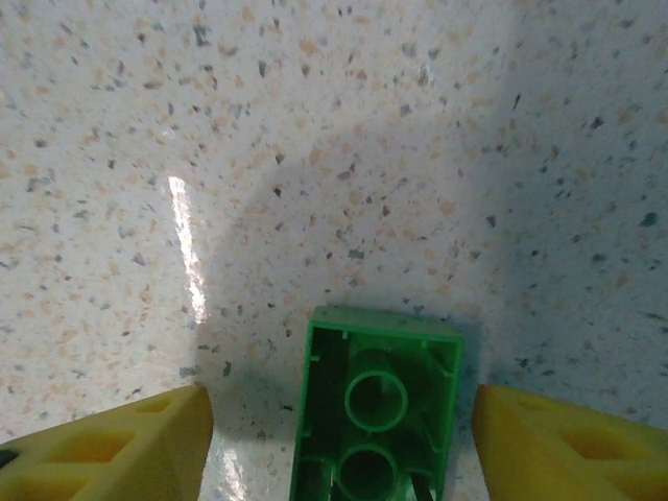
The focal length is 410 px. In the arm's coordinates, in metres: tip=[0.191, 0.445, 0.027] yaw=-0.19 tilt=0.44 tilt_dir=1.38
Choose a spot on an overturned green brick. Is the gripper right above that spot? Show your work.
Overturned green brick: pixel (377, 418)
Spot straight below the gripper: (341, 406)
Offset right in the image ≈ 0.008 m
Offset up in the image ≈ 0.000 m
Image right, in the arm's axes = (cos(yaw), sin(yaw)) = (cos(-0.19), sin(-0.19)) = (0.982, -0.189)
Image up, in the arm's axes = (-sin(yaw), cos(yaw)) = (0.189, 0.982)
Move = offset right * image right + offset up * image up = 0.008 * (0.982, -0.189) + 0.000 * (0.189, 0.982) = (0.008, -0.002) m
Goal = tip + move = (0.191, 0.445) + (0.008, -0.002) = (0.199, 0.443) m
Length of the move = sqrt(0.008^2 + (-0.002)^2) = 0.008 m
Lined up (within 0.02 m)? 0.008 < 0.02, so yes
